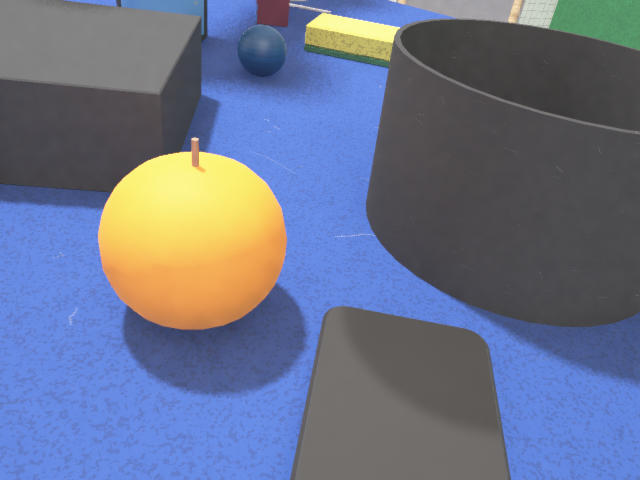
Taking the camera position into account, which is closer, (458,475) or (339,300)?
(458,475)

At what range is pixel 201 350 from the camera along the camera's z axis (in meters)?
0.21

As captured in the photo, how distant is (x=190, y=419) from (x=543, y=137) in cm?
16.2

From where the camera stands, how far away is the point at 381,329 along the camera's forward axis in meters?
0.22

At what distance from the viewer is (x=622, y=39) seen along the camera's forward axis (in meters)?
3.62

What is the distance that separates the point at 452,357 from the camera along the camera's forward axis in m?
0.21

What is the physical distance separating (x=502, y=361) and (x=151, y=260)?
0.15m

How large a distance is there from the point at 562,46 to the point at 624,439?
0.771ft

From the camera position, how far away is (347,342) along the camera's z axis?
0.21 meters

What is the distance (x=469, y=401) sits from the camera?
19.2 centimetres

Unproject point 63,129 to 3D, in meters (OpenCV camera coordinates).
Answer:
(-0.129, -0.055, 0.268)

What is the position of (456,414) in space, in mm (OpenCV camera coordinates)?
(48, 61, 186)

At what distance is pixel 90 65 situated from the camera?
27.9 centimetres

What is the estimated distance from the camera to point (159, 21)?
0.36m

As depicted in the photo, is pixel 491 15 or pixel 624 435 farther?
pixel 491 15

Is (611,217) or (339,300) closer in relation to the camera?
(611,217)

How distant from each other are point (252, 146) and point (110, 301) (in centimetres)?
16.8
